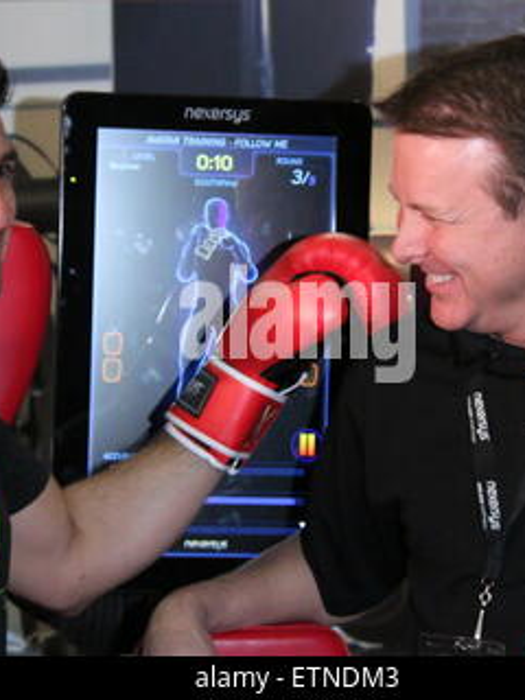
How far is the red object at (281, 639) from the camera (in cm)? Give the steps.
Endpoints: (213, 639), (344, 639)
Actual size ≈ 21.0 cm
Size in the image = 344 − 213 = 131 px
Focal length ≈ 1310 px
Distance = focal length × actual size / size in the image = 1310 × 21.0 / 131 = 210.0 cm
